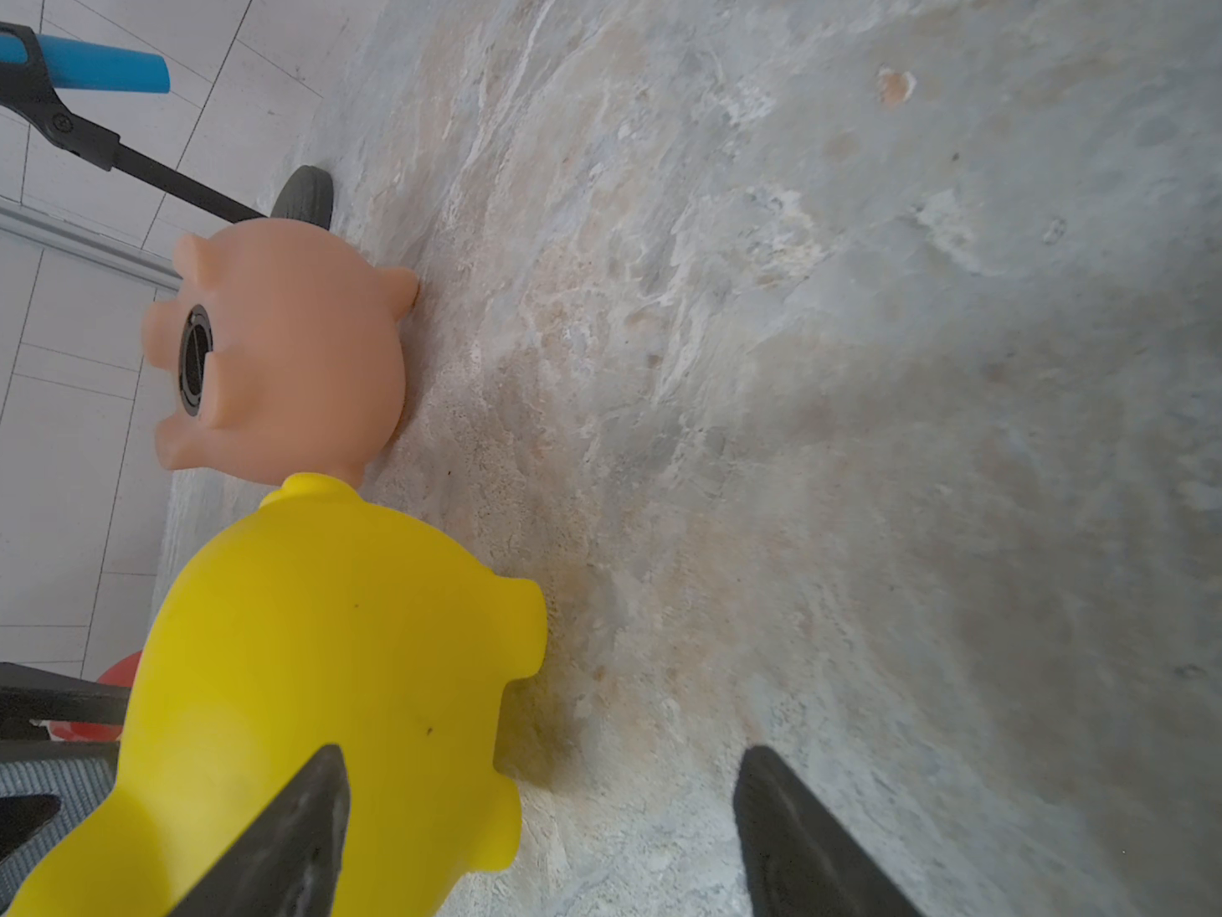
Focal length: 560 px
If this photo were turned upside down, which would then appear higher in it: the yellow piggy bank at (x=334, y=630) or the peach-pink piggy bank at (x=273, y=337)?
the yellow piggy bank
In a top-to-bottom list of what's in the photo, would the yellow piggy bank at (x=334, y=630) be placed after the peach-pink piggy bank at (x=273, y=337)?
yes
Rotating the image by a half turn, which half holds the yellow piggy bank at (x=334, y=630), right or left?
right
